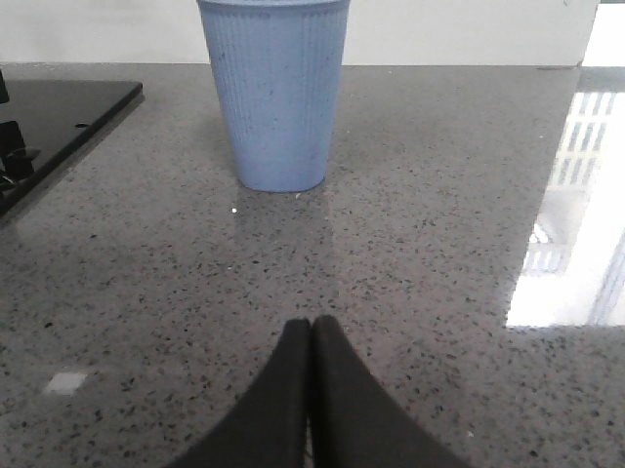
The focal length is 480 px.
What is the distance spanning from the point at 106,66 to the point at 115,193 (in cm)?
30.9

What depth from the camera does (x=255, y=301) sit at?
209 millimetres

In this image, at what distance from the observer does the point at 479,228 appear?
261 mm

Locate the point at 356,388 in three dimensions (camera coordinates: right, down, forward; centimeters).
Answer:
(0.7, 2.6, 7.6)

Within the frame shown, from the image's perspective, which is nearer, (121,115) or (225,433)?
(225,433)

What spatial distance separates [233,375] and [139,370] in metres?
0.035

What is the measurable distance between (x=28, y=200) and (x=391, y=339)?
22.2 cm

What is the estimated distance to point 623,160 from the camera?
0.341 metres

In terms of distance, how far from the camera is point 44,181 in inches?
11.85

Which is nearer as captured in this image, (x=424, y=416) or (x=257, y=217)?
(x=424, y=416)

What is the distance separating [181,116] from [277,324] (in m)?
0.270

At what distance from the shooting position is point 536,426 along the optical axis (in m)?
0.159

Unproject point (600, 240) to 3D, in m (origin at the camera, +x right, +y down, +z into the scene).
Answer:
(0.152, 0.009, 0.254)

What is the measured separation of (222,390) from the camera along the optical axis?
170mm

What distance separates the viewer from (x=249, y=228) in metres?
0.257

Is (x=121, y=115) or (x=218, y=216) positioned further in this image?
(x=121, y=115)

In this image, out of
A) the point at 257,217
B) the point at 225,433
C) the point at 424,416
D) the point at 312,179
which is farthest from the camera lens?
the point at 312,179

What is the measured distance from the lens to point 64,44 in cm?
54.1

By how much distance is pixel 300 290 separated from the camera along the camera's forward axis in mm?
215

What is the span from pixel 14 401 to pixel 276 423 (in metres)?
0.143

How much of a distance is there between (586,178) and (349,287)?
0.644 feet

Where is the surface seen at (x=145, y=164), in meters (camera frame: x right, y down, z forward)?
(-0.111, -0.040, 0.326)

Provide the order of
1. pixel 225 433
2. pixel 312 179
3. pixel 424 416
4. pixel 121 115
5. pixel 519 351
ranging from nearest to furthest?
pixel 225 433, pixel 424 416, pixel 519 351, pixel 312 179, pixel 121 115
